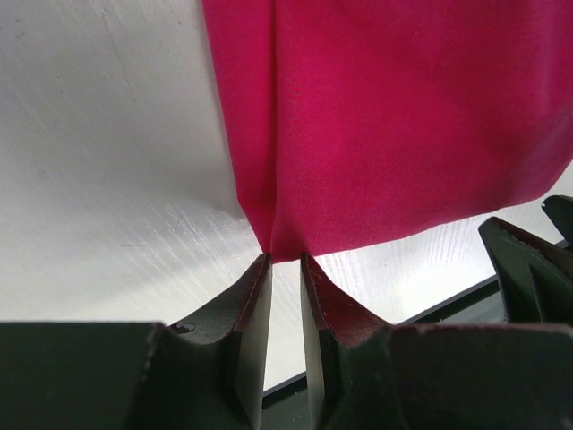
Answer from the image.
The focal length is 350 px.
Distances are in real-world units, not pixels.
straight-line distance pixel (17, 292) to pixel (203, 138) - 95 mm
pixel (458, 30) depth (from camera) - 103 mm
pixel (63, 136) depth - 103 mm
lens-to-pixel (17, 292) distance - 134 mm
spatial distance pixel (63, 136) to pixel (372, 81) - 95 mm
